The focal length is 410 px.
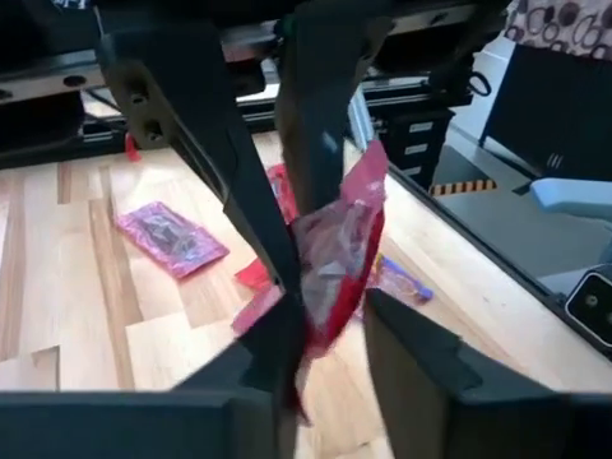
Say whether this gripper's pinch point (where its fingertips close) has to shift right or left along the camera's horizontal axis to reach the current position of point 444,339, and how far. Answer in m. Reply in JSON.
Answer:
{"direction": "right", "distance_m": 0.017}

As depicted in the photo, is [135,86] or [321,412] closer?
[135,86]

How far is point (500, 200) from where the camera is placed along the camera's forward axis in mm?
2088

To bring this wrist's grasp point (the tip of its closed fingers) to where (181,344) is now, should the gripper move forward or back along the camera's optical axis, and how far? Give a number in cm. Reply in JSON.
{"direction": "forward", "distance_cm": 18.0}

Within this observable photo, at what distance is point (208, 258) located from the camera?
36.1 centimetres

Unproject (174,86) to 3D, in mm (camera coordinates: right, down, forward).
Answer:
(-33, -35, 101)

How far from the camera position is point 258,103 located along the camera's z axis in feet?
2.002

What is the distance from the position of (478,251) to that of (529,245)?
1.624 meters

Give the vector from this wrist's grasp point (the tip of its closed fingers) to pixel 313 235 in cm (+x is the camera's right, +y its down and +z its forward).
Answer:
(-0.6, -1.9, 0.1)

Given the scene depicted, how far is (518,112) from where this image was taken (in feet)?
7.758

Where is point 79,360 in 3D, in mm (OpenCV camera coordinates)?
(-153, 88, 274)

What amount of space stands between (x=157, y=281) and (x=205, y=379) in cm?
29.7

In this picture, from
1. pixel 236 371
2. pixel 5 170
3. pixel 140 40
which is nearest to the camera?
pixel 236 371

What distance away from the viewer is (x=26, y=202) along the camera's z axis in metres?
0.411

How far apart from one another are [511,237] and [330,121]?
1.957 metres

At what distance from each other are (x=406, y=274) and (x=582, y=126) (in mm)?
2112

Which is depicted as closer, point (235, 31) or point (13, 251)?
point (235, 31)

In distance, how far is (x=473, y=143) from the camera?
2615 millimetres

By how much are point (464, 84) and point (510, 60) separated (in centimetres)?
207.1

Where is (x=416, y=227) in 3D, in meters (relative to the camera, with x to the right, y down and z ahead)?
(0.112, -0.002, 0.422)

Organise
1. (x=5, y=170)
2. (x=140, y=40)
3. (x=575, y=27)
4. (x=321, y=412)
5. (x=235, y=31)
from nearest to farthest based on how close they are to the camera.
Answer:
(x=140, y=40)
(x=235, y=31)
(x=321, y=412)
(x=5, y=170)
(x=575, y=27)

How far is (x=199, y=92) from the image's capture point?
10.4cm

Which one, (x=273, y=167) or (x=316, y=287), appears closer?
(x=316, y=287)

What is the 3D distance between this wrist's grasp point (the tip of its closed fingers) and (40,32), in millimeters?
110

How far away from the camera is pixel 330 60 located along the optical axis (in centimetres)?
11.2

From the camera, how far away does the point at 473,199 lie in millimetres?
2083

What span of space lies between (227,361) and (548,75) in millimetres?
2576
